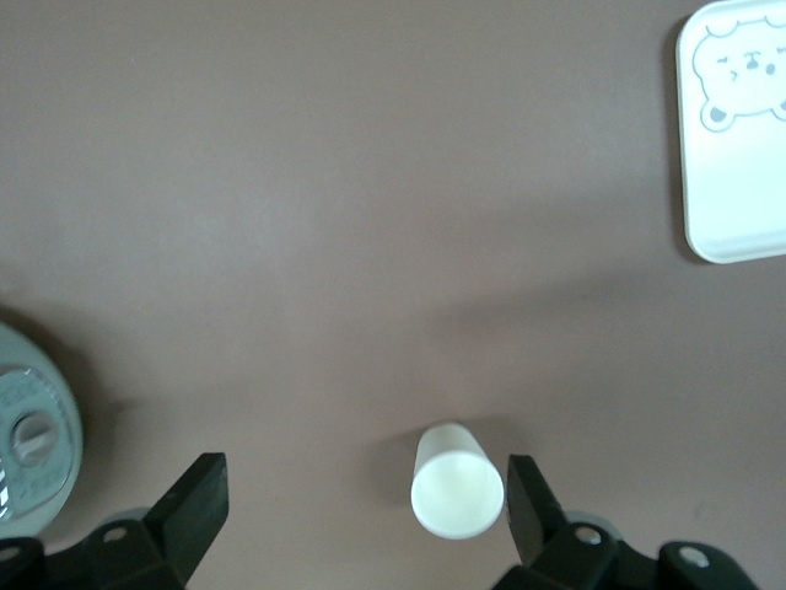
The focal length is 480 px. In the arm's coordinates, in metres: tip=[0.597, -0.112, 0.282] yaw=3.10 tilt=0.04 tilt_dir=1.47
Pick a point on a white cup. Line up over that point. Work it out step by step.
White cup: pixel (457, 497)
Spot straight below the gripper: (387, 327)
Error right in the picture ≈ 0.057 m
Error up in the picture ≈ -0.131 m
Picture right, in the arm's axes = (cos(yaw), sin(yaw)) = (cos(3.10), sin(3.10)) = (-0.999, 0.042)
Picture up, in the arm's axes = (-sin(yaw), cos(yaw)) = (-0.042, -0.999)
Move = error right · picture right + error up · picture up = 0.057 · (-0.999, 0.042) + (-0.131) · (-0.042, -0.999) = (-0.051, 0.133) m
Target = tip + move = (0.597, -0.112) + (-0.051, 0.133) = (0.546, 0.021) m
Length of the move = √((-0.051)² + 0.133²) = 0.142 m
Lined up before the move (within 0.02 m)? 0.142 ≥ 0.02, so no
